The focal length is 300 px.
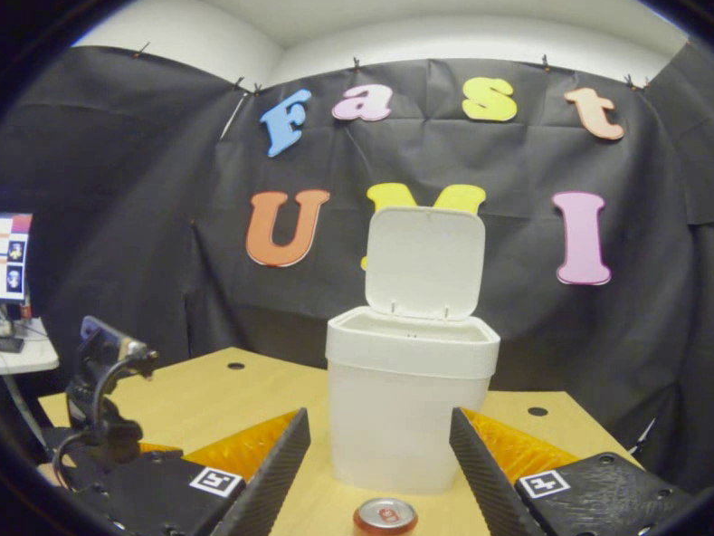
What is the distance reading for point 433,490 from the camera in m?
0.275

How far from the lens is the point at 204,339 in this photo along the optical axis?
1019 mm

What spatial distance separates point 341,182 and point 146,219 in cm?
72.6

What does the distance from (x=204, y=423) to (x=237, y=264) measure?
0.663 m

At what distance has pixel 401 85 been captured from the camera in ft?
2.969

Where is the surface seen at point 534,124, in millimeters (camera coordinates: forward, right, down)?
(700, 558, -555)

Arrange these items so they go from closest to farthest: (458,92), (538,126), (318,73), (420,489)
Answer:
1. (420,489)
2. (538,126)
3. (458,92)
4. (318,73)

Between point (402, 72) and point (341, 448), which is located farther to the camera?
point (402, 72)

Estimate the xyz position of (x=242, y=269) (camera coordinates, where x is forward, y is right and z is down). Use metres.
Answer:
(0.976, -0.410, 0.000)

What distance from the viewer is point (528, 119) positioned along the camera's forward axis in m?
0.708

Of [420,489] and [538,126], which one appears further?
[538,126]

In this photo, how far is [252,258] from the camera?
970 millimetres

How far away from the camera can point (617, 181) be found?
0.551m

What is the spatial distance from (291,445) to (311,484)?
0.350m

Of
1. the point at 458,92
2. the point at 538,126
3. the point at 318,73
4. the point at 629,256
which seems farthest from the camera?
the point at 318,73

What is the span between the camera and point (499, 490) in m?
0.056

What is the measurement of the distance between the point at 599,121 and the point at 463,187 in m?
0.601

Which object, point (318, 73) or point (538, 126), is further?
point (318, 73)

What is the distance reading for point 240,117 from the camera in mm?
1106

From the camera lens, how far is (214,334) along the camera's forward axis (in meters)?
1.008

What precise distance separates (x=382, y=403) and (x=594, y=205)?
2.647 ft

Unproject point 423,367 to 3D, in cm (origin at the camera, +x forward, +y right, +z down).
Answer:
(27.3, 6.7, 11.5)

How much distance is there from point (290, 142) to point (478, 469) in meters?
1.174
